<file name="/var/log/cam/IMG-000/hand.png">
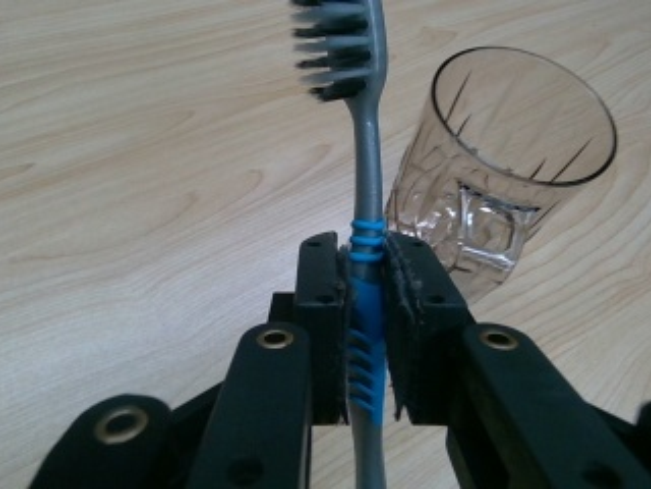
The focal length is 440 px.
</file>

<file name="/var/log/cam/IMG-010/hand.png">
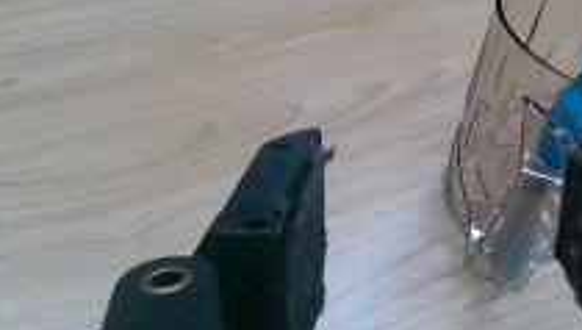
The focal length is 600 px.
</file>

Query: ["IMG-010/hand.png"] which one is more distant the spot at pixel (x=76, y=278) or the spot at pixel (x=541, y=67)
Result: the spot at pixel (x=76, y=278)
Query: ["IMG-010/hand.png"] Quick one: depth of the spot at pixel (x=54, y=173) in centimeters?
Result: 26.9cm
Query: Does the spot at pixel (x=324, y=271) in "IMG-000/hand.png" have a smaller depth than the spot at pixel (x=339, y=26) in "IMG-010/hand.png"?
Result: yes
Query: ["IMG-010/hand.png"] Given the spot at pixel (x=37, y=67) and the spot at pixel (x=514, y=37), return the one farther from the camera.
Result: the spot at pixel (x=37, y=67)
